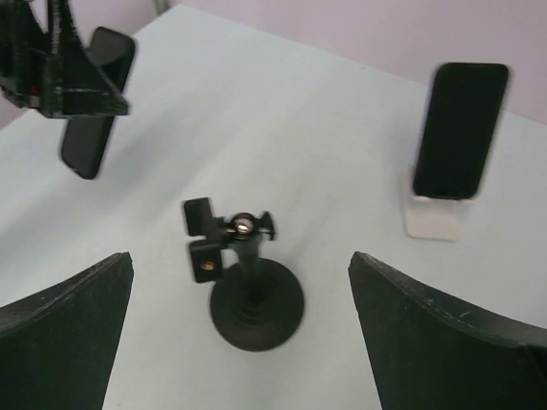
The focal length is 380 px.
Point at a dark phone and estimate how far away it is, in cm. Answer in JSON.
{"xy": [468, 90], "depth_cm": 39.2}
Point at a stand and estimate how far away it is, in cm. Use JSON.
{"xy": [256, 306], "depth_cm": 42.7}
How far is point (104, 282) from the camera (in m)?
0.120
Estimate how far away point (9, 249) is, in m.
0.520
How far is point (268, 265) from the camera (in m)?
0.460
